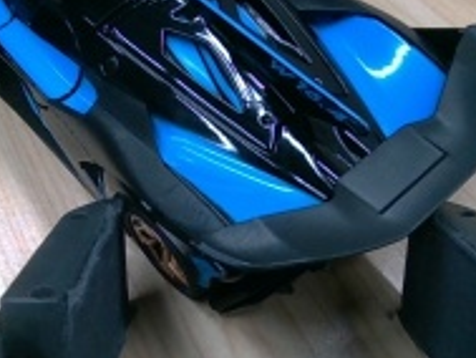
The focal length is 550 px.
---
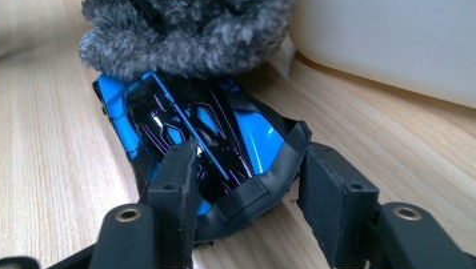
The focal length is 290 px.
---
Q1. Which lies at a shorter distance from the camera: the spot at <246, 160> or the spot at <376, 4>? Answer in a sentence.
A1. For the spot at <246, 160> versus the spot at <376, 4>, closer to the camera is the spot at <246, 160>.

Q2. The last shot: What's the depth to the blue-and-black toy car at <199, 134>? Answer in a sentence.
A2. The z-distance from the camera to the blue-and-black toy car at <199, 134> is 10.3 centimetres.

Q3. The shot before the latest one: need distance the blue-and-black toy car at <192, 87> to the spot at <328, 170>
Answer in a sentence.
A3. Between the blue-and-black toy car at <192, 87> and the spot at <328, 170>, the distance is 2.6 centimetres.

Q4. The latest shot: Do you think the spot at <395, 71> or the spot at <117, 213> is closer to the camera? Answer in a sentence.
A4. When the spot at <395, 71> and the spot at <117, 213> are compared by distance to the camera, the closer is the spot at <117, 213>.

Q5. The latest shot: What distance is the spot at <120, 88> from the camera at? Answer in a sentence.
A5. Looking through the camera, the spot at <120, 88> is about 14.3 centimetres away.

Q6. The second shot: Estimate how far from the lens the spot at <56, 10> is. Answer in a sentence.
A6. Measured from the camera, the spot at <56, 10> is 30.4 centimetres away.

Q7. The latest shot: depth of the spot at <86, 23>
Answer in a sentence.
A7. The spot at <86, 23> is at a depth of 26.8 centimetres.

